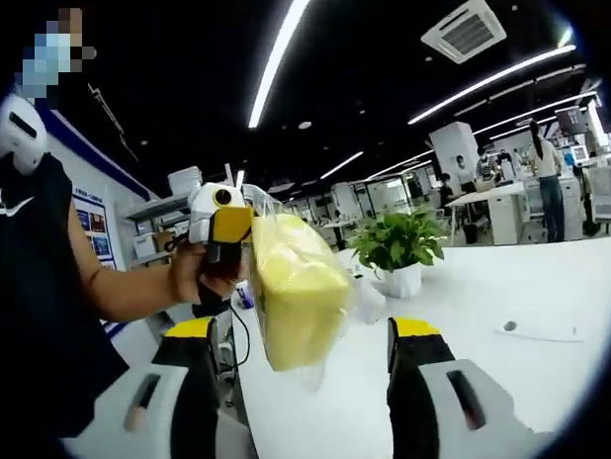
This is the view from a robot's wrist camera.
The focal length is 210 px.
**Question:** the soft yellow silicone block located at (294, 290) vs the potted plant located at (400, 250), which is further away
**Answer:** The potted plant

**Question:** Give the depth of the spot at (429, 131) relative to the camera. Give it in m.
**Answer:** Approximately 4.478 m

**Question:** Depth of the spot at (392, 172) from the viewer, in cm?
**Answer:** Approximately 558.2 cm

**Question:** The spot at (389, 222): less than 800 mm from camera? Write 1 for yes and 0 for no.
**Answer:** 1

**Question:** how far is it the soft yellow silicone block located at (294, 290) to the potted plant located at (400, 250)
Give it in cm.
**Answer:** Approximately 61.0 cm

